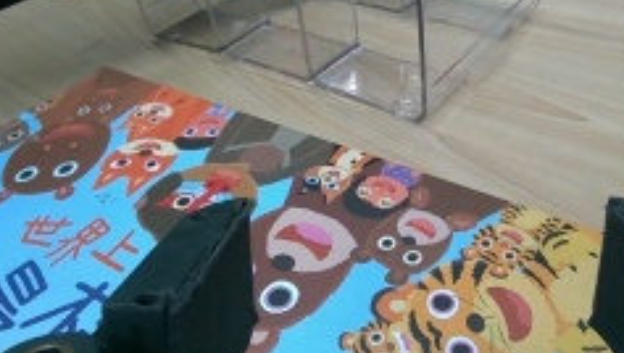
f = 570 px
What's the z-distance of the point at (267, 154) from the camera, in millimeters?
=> 217
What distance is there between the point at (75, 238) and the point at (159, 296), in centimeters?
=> 14.5
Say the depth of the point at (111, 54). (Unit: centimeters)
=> 43.4
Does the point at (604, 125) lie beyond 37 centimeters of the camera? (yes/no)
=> no
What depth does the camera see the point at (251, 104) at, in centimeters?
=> 34.7
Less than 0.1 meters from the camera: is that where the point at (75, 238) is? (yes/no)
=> no
